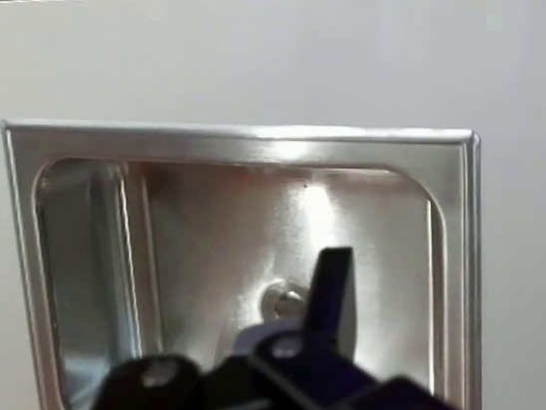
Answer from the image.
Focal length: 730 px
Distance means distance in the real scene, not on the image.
Between the spot at (62, 112) and the spot at (504, 360), the distance is 0.470 meters.
Between the spot at (365, 225) and the spot at (368, 62), the distance is 0.191 meters.
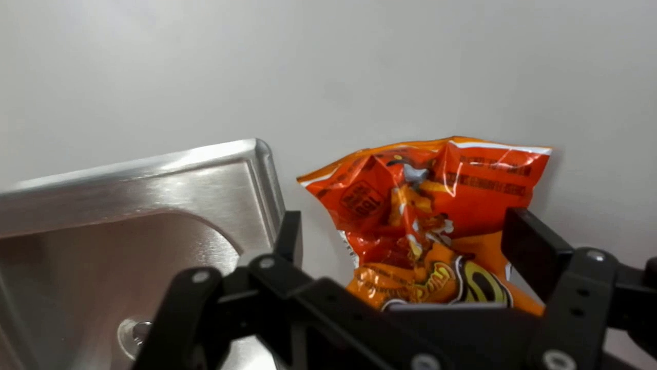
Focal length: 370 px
Between the spot at (38, 71) and the spot at (197, 81), the distance is 0.095 meters.
Between the spot at (346, 180) and the spot at (20, 264), the distance is 0.421 meters.
